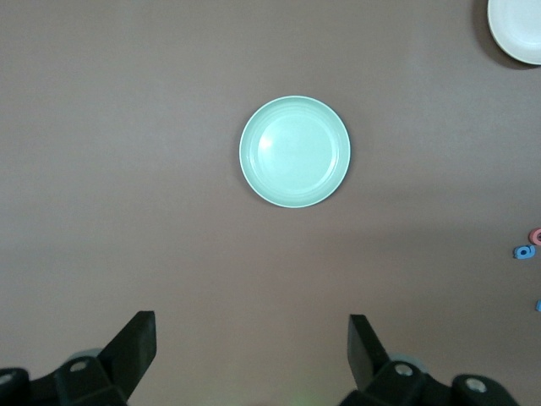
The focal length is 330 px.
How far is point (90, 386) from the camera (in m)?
0.094
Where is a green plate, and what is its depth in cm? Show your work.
Pixel: (293, 151)
Opposite edges: (294, 96), (294, 207)
Apparent span = 207 - 96 = 111 px
True span ≈ 20.0 cm
Depth = focal length · true span / apparent span = 330 · 20.0 / 111 = 59.5 cm
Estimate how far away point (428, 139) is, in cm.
60.2
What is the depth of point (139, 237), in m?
0.652
